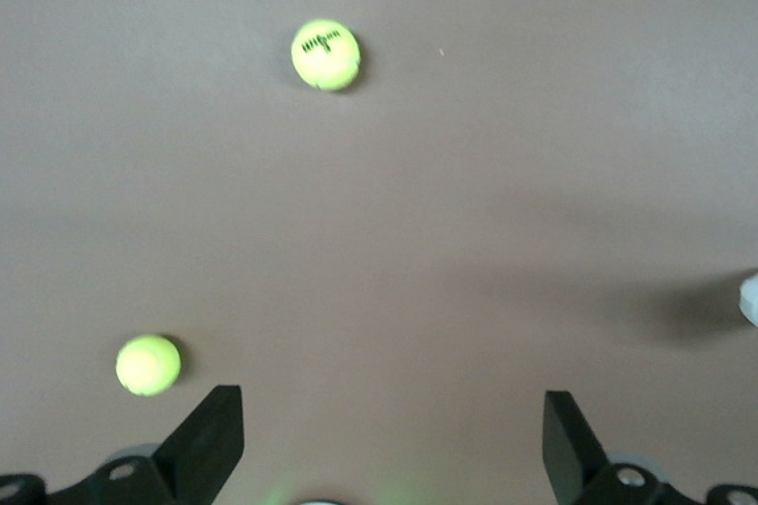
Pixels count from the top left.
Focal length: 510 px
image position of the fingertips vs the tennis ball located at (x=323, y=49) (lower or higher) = lower
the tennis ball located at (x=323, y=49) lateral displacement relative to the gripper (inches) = left: 3.6
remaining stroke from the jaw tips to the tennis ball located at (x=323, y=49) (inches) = 13.9
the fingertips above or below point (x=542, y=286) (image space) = below
